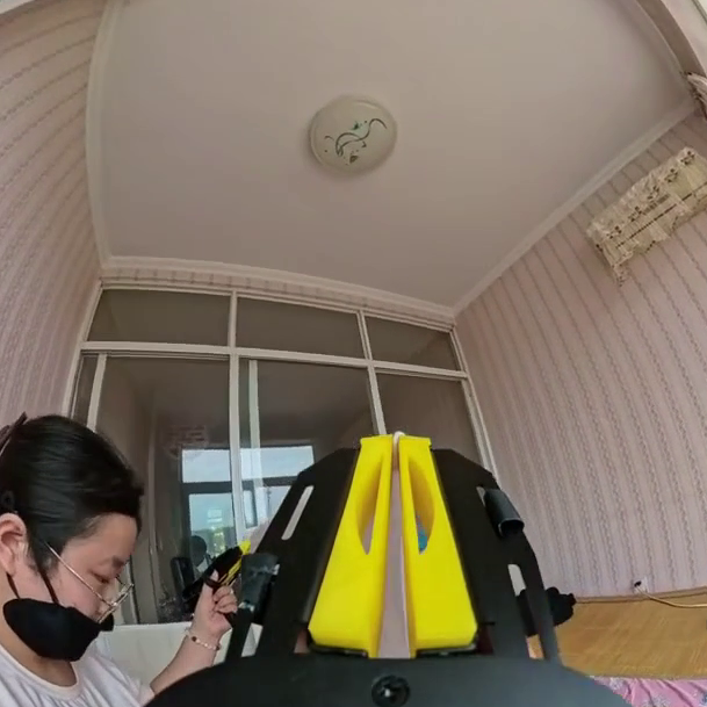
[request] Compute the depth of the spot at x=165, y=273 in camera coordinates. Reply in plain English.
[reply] Estimated at 2.06 m.
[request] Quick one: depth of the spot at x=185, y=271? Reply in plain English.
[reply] Close to 2.12 m.
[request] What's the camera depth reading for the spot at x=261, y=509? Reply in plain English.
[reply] That's 1.67 m.
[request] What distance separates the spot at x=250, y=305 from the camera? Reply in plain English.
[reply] 2.26 m, roughly.
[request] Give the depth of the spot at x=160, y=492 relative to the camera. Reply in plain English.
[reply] Its depth is about 1.57 m.
